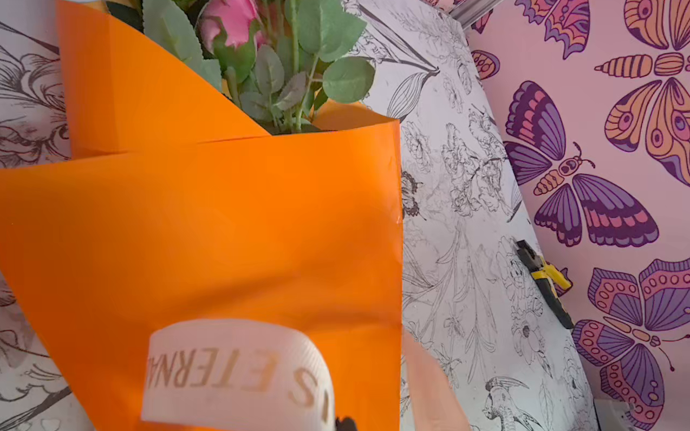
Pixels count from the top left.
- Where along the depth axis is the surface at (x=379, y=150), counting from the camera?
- 0.310 m
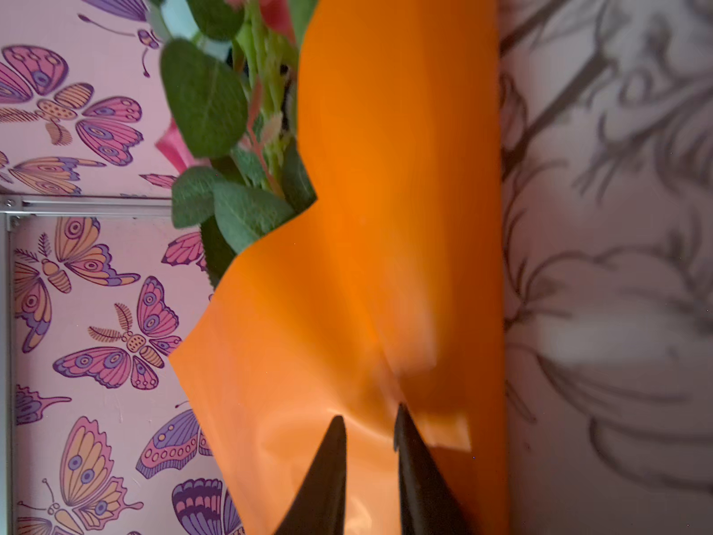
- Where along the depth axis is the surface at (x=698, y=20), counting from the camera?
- 0.037 m
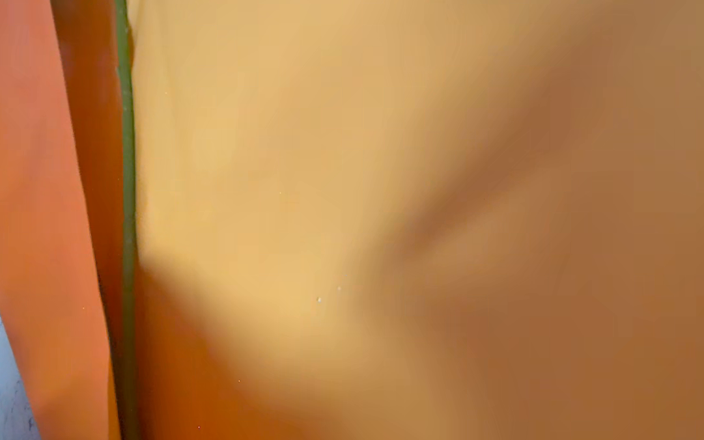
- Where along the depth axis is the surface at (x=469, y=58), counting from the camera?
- 0.108 m
